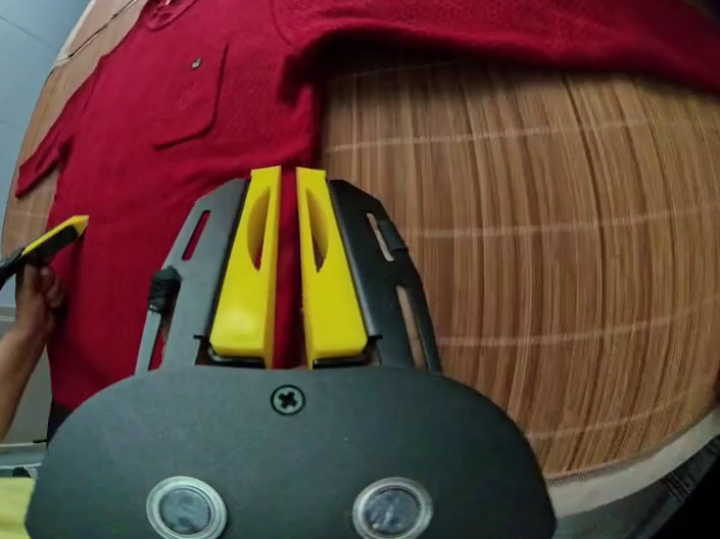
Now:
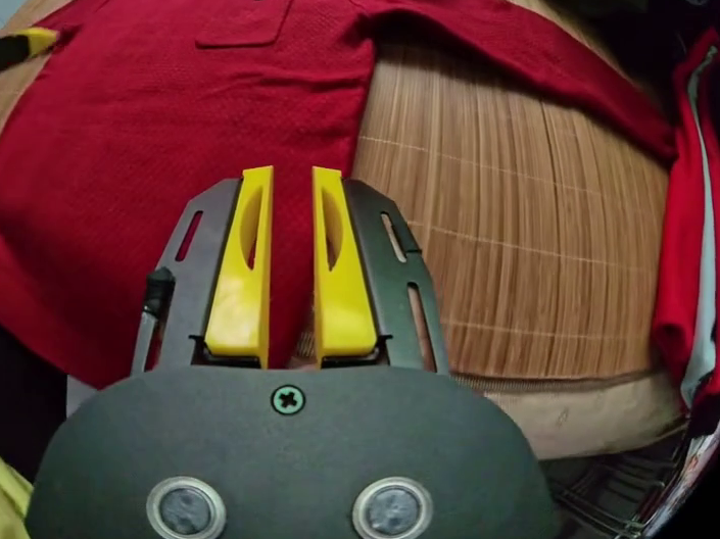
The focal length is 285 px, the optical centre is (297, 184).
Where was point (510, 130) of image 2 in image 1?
[525, 152]
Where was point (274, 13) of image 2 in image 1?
[210, 84]
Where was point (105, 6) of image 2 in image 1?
[86, 111]
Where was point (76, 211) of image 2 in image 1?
[106, 335]
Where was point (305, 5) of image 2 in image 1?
[238, 59]
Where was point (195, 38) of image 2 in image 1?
[150, 138]
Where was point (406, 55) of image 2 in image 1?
[361, 86]
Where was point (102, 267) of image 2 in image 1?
hidden
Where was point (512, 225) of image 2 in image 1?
[530, 310]
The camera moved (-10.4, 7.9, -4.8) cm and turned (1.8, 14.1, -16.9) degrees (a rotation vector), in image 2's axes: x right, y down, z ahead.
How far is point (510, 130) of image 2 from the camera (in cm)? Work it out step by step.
In image 1: (525, 152)
Lens distortion: too large to triangulate
Estimated depth ≈ 23.6 cm
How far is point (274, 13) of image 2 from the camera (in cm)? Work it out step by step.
In image 1: (210, 84)
Lens distortion: too large to triangulate
Estimated depth ≈ 32.7 cm
